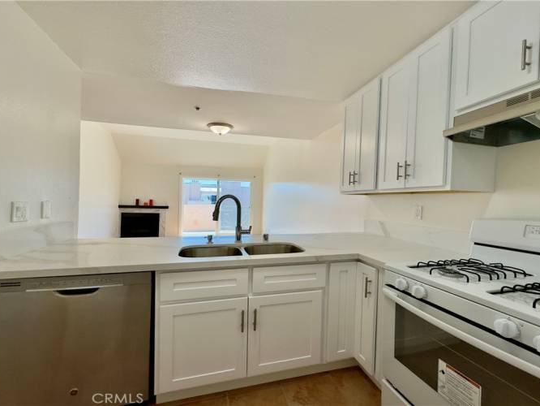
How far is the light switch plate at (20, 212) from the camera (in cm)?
143.1
